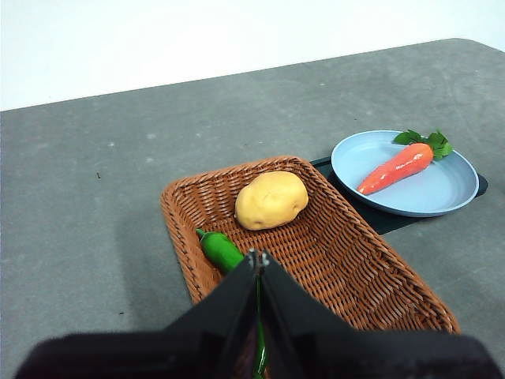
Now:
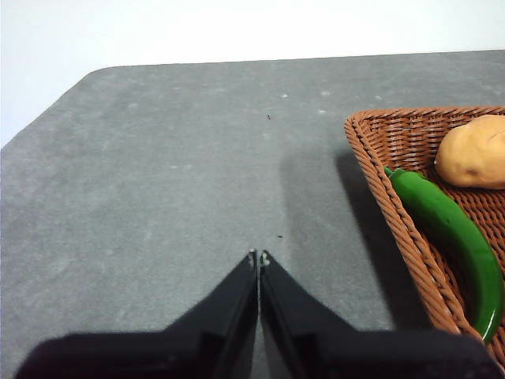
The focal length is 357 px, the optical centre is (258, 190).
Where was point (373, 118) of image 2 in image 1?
[184, 186]
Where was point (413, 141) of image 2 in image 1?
[220, 196]
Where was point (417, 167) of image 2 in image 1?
[227, 215]
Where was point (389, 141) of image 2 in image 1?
[202, 200]
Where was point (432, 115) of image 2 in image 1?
[229, 174]
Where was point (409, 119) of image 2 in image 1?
[213, 181]
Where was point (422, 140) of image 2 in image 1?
[227, 194]
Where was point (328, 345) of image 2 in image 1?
on the gripper
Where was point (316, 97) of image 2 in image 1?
[143, 142]
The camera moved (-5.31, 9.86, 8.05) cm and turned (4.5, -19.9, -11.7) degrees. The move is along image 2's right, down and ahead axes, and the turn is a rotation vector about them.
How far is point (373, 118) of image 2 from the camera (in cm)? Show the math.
In image 1: (184, 186)
Lens distortion: small
Corrected for the turn = (184, 186) rotated by (-4.5, 19.9, 11.7) degrees = (308, 212)
Parallax in y = 212 − 118 = 94 px
Pixels from centre = 212 − 190 = 22 px
Depth = (focal length × move down − pixels from centre × move ahead) / parallax = (357 × 9.86 − 22 × 8.05) / 94 = (3520.02 − 177.1) / 94 = 3342.92 / 94 = 35.6 cm
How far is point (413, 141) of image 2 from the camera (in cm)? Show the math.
In image 1: (220, 196)
Lens distortion: small
Corrected for the turn = (220, 196) rotated by (-4.5, 19.9, 11.7) degrees = (342, 230)
Parallax in y = 230 − 141 = 89 px
Pixels from centre = 230 − 190 = 40 px
Depth = (focal length × move down − pixels from centre × move ahead) / parallax = (357 × 9.86 − 40 × 8.05) / 89 = (3520.02 − 322) / 89 = 3198.02 / 89 = 35.9 cm
